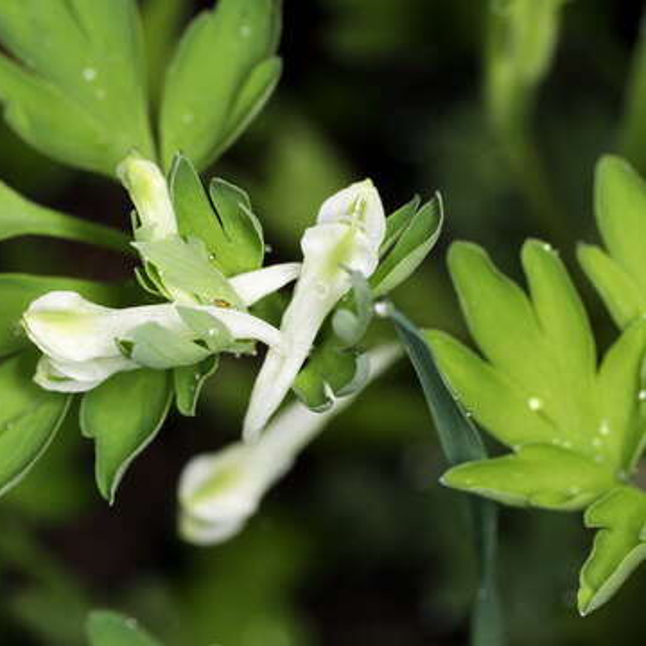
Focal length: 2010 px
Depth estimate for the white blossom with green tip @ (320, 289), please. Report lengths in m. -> 0.140 m
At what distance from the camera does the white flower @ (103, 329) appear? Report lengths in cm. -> 14.0 cm
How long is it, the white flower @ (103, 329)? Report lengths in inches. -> 0.7 in
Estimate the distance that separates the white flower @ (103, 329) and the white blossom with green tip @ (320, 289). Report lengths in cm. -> 1.5 cm
